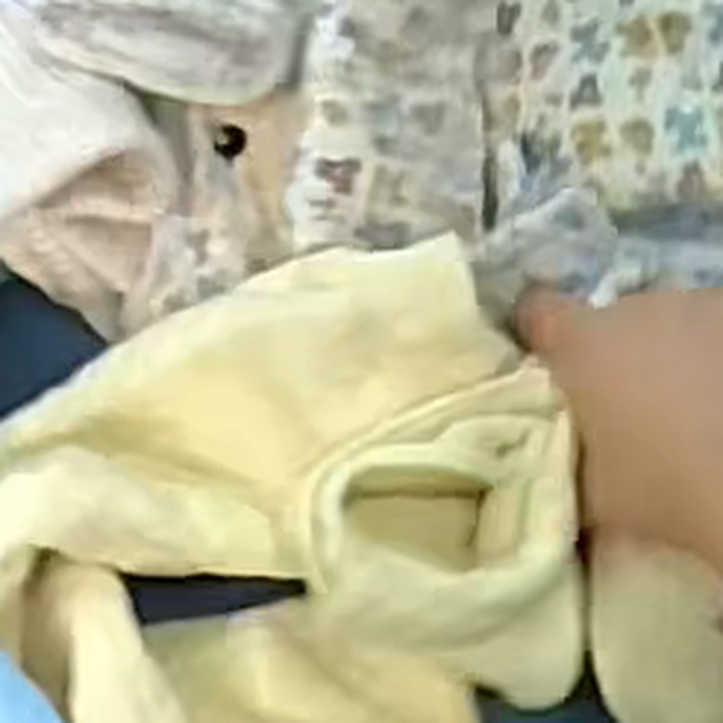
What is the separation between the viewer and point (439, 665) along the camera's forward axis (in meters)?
0.54

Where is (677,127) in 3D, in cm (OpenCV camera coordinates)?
(10.5, -7.8, 55.4)

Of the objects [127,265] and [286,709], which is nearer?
[286,709]

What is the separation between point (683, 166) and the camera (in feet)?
1.80

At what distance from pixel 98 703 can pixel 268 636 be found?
0.245ft

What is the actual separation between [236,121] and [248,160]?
15 mm

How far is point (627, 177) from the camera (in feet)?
1.81

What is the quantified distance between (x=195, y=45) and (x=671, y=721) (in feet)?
0.92

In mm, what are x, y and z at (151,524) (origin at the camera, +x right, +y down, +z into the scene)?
(-65, 50, 505)

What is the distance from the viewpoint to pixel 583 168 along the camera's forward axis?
1.851 feet

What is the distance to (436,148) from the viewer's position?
1.834 ft

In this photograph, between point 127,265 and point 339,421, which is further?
point 127,265

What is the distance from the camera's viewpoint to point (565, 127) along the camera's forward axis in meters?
0.57

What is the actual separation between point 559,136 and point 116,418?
0.590 ft

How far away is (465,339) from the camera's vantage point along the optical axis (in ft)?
1.69

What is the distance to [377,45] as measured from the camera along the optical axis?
21.19 inches

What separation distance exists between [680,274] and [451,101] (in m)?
0.10

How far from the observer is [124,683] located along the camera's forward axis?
19.15 inches

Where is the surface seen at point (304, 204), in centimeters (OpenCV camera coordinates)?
(-1.9, -5.1, 53.6)

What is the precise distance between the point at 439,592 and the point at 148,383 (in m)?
0.13
